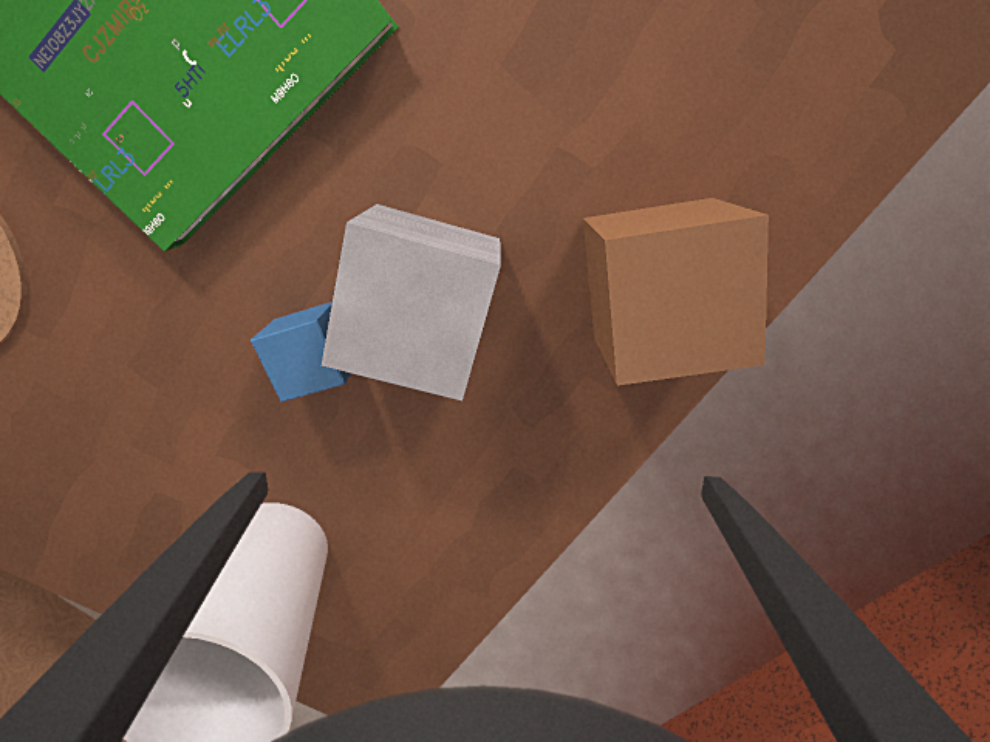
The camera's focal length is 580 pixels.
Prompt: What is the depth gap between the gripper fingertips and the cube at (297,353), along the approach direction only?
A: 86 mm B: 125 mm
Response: B

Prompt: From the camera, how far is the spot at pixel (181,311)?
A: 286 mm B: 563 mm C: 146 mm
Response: A

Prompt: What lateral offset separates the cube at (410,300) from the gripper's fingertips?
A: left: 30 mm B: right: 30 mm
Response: A

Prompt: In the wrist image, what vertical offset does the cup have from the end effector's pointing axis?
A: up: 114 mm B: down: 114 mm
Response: B

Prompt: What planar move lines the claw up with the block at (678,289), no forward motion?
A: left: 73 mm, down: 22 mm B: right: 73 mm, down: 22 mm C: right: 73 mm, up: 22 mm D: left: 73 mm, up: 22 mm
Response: C

